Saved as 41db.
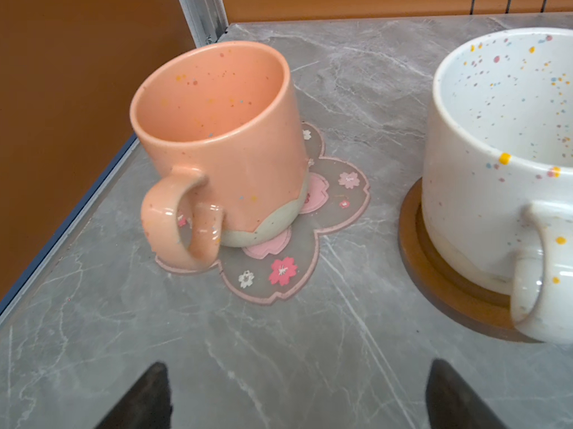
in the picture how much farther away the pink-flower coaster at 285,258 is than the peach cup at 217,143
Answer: 0.07 meters
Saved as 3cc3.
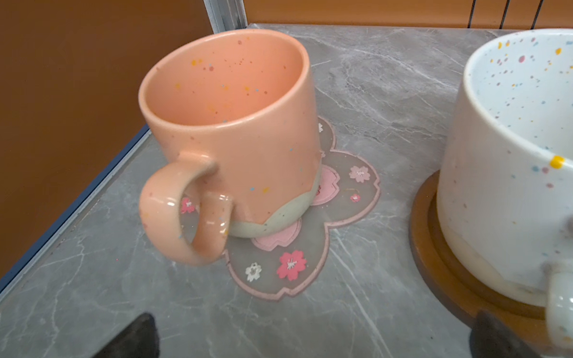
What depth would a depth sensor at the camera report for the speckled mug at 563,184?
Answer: 0.09 meters
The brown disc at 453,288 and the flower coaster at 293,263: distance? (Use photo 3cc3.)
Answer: 0.09 meters
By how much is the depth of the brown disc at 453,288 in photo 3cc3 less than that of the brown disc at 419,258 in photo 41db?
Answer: 0.05 meters
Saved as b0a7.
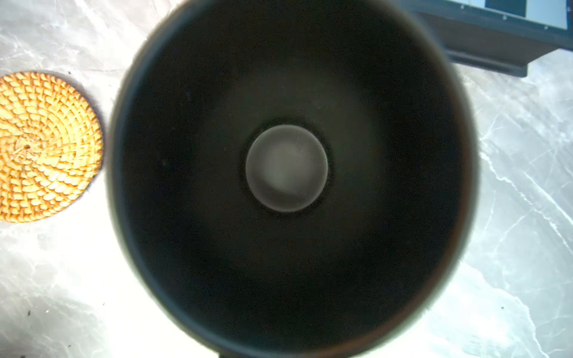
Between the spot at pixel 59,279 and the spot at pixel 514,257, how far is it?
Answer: 0.38 meters
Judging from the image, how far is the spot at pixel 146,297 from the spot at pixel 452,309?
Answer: 0.25 meters
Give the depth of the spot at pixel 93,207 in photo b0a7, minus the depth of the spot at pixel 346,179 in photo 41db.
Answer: -0.11 meters
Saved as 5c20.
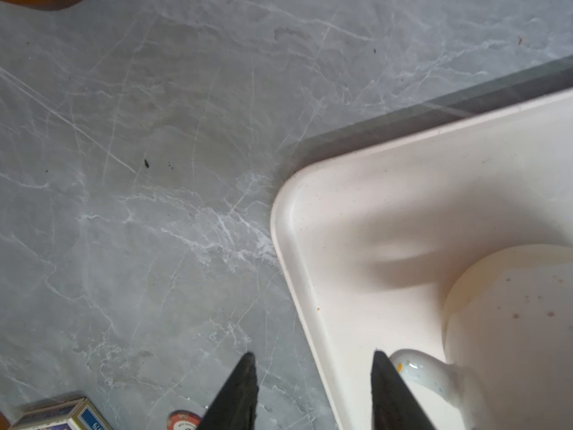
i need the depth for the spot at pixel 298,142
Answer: 0.15 meters
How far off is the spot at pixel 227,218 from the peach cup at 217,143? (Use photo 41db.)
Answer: 0.05 meters
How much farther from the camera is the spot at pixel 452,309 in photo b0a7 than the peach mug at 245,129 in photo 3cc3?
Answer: 0.03 meters
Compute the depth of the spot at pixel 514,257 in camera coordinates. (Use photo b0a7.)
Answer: 0.18 meters
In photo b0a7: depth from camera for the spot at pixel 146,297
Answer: 0.16 meters
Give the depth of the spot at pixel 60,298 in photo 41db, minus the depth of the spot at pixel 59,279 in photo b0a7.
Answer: 0.11 meters
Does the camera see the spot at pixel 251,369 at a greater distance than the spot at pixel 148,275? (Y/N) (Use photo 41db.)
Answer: N
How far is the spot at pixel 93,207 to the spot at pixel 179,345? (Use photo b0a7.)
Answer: 0.12 meters
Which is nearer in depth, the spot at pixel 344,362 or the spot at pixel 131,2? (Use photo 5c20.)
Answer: the spot at pixel 131,2
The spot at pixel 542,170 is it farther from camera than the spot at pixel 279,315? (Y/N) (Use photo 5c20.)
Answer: N
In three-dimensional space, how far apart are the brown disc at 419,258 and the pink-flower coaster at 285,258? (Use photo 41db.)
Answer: 0.08 meters
